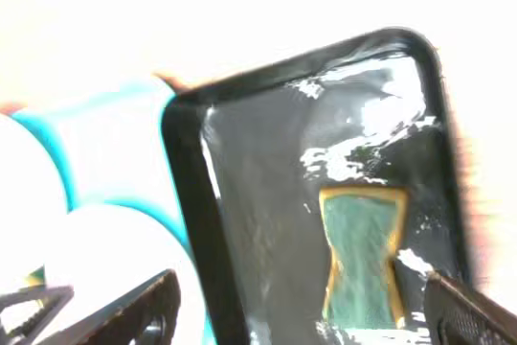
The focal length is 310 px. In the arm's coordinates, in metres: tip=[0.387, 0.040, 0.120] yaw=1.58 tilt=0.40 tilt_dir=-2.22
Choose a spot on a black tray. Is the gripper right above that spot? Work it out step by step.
Black tray: pixel (272, 120)
Spot straight below the gripper: (359, 190)
Error right in the picture ≈ -0.066 m
Error up in the picture ≈ 0.046 m
Picture right, in the arm's axes = (cos(yaw), sin(yaw)) = (cos(1.58), sin(1.58)) = (-0.009, 1.000)
Picture up, in the arm's axes = (-sin(yaw), cos(yaw)) = (-1.000, -0.009)
Move = error right · picture right + error up · picture up = -0.066 · (-0.009, 1.000) + 0.046 · (-1.000, -0.009) = (-0.045, -0.066) m
Target = tip + move = (0.387, 0.040) + (-0.045, -0.066) = (0.342, -0.026) m
Distance to move = √((-0.045)² + (-0.066)²) = 0.080 m
Lined up (within 0.02 m)? 0.080 ≥ 0.02, so no
